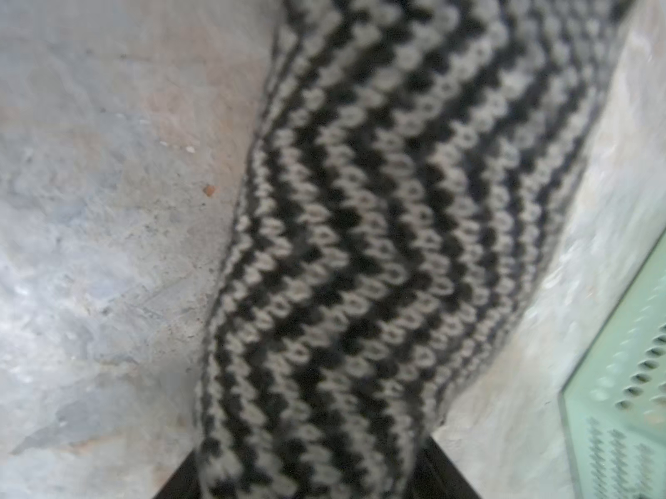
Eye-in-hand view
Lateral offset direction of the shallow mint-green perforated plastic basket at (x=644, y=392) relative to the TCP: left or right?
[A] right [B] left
A
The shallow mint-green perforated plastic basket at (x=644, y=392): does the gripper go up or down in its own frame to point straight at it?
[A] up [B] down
B
